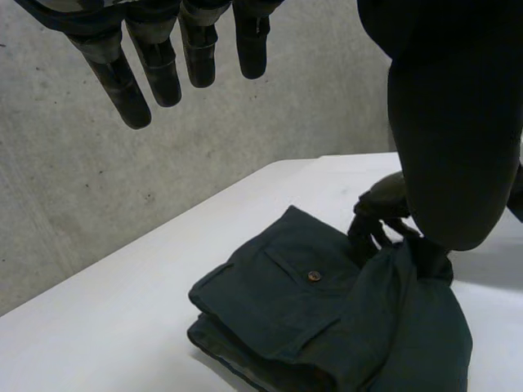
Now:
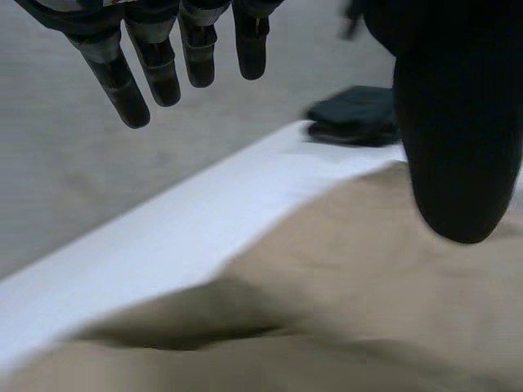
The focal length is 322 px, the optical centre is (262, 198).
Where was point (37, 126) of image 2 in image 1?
[27, 171]
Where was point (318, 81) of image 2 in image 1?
[294, 124]
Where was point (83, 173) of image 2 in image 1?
[71, 216]
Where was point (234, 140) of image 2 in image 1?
[217, 180]
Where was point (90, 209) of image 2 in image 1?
[76, 252]
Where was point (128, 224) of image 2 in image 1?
[117, 267]
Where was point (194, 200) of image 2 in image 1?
[184, 242]
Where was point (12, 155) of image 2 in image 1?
[1, 200]
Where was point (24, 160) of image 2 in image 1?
[13, 204]
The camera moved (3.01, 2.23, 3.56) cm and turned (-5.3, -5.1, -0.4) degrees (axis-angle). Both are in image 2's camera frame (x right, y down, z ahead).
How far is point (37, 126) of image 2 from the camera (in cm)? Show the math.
In image 1: (27, 171)
Lens distortion: small
Without the rotation = (27, 171) rotated by (5.3, 5.1, 0.4) degrees = (66, 142)
Parallax in x = 66 - 37 = 29 px
Pixels from centre = 66 - 262 = -196 px
Depth = (focal length * move right - pixels from centre * move ahead) / parallax = (322 * 3.01 - (-196) * 3.56) / 29 = (969.22 - (-697.76)) / 29 = 1666.98 / 29 = 57.5 cm
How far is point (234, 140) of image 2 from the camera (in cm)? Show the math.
In image 1: (217, 180)
Lens distortion: small
Without the rotation = (217, 180) rotated by (5.3, 5.1, 0.4) degrees = (246, 150)
Parallax in x = 246 - 234 = 12 px
Pixels from centre = 246 - 262 = -16 px
Depth = (focal length * move right - pixels from centre * move ahead) / parallax = (322 * 3.01 - (-16) * 3.56) / 12 = (969.22 - (-56.96)) / 12 = 1026.18 / 12 = 85.5 cm
